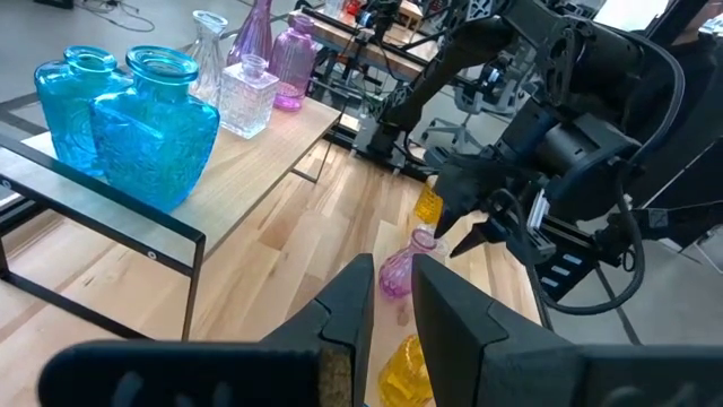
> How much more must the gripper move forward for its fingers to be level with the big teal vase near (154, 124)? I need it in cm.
16.3 centimetres
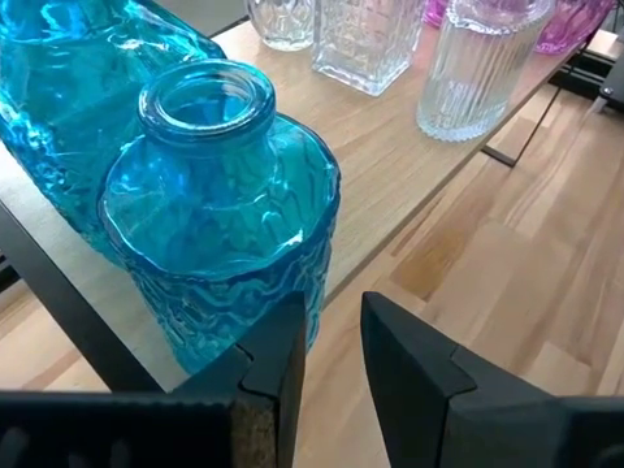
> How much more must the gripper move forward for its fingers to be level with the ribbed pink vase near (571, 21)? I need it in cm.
21.3 centimetres
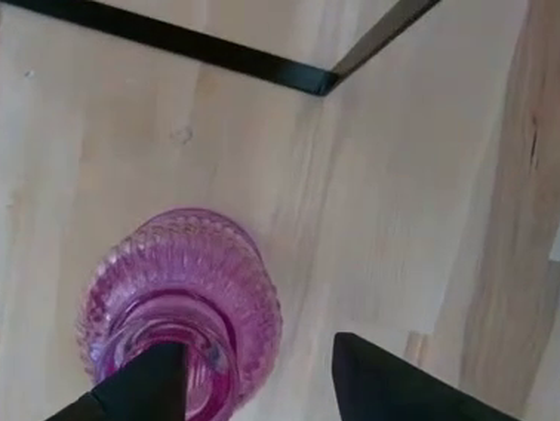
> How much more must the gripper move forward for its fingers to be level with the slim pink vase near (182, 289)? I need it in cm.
1.4 centimetres
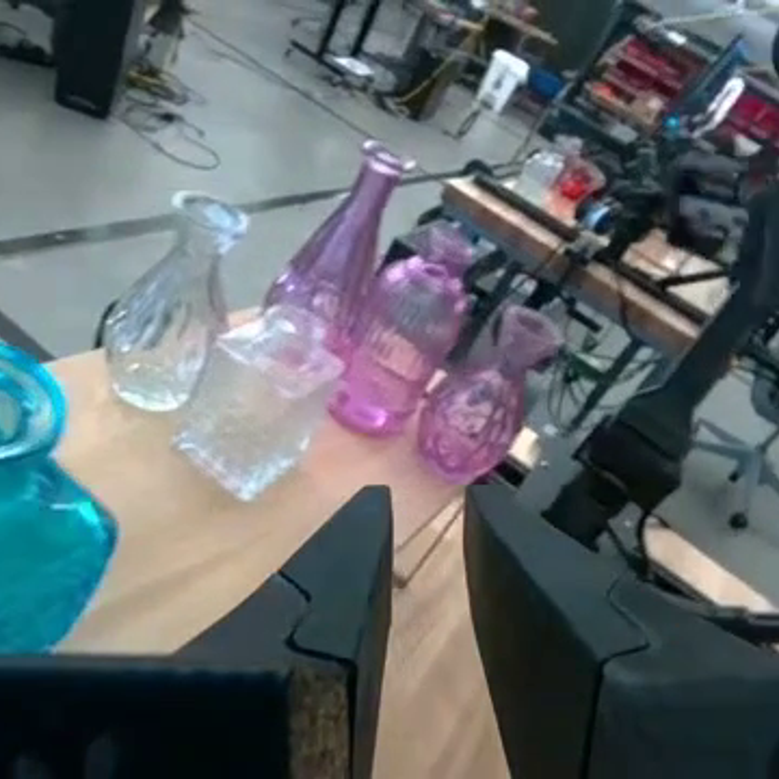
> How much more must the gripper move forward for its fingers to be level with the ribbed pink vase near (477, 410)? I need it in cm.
29.4 centimetres
